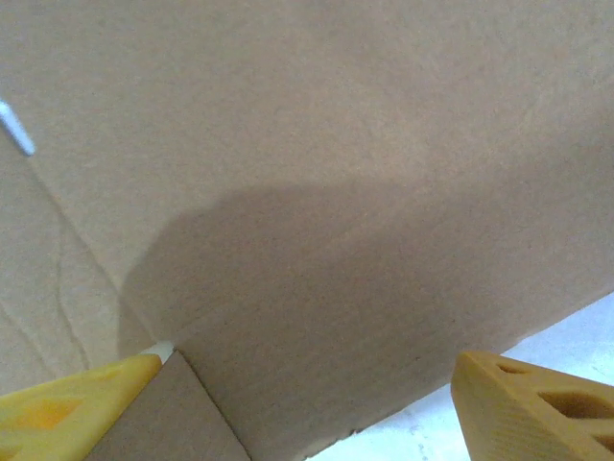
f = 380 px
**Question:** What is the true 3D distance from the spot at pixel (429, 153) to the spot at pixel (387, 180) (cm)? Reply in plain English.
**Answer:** The distance from the spot at pixel (429, 153) to the spot at pixel (387, 180) is 1.2 centimeters.

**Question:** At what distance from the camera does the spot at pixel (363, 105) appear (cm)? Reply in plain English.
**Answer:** The spot at pixel (363, 105) has a depth from the camera of 9.0 centimeters.

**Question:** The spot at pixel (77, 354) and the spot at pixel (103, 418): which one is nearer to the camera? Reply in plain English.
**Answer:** When the spot at pixel (77, 354) and the spot at pixel (103, 418) are compared by distance to the camera, the closer is the spot at pixel (103, 418).

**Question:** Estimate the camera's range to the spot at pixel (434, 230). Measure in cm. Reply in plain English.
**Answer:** The distance from the camera to the spot at pixel (434, 230) is 9.6 centimeters.

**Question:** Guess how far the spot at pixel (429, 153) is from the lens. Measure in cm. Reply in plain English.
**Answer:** The camera depth at the spot at pixel (429, 153) is 9.3 centimeters.

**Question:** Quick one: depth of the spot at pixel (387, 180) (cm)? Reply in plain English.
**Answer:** The spot at pixel (387, 180) has a depth from the camera of 9.3 centimeters.

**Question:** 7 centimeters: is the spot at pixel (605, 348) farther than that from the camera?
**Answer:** Yes.

